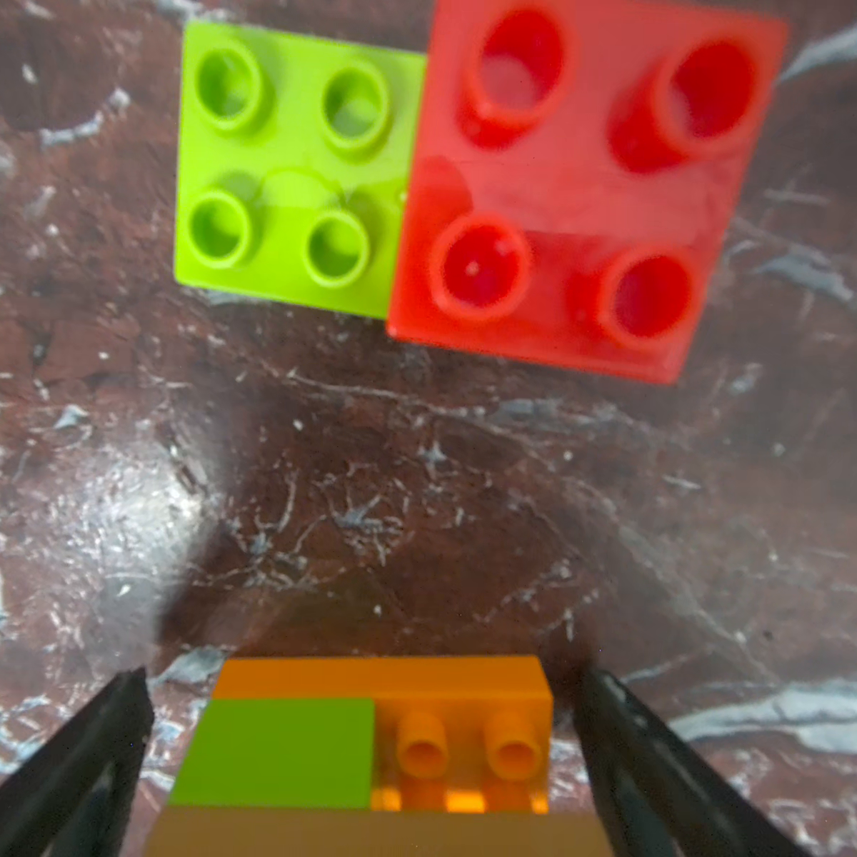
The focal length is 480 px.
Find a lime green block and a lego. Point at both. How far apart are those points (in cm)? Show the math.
Lime green block: at (272, 751), depth: about 7.8 cm
Lego: at (595, 108), depth: about 4.6 cm
Gap in the image plane: about 8.5 cm
Depth gap = 7.8 - 4.6 = 3.2 cm
Total distance = sqrt(gap in the image plane^2 + depth gap^2) = sqrt(8.5^2 + 3.2^2) = 9.1 cm
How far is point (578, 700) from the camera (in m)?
0.096
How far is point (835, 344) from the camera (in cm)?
7.7
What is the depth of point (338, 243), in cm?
6.7
